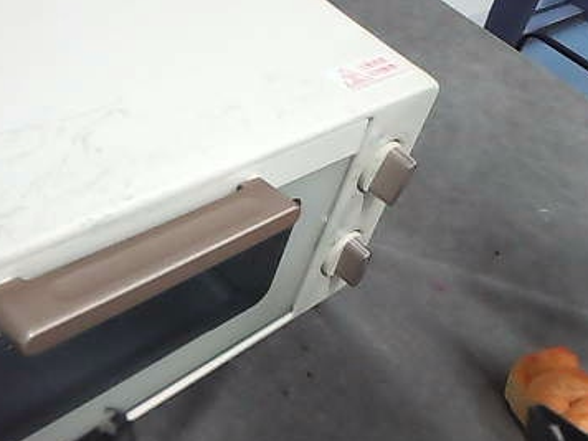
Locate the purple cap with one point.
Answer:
I can't see the purple cap here.
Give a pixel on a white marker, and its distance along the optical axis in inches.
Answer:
I'd need a view that shows the white marker, and this one doesn't.
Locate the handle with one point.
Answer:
(141, 266)
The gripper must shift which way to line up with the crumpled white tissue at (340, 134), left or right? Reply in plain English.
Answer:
I can't see the crumpled white tissue here.
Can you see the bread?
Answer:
Yes
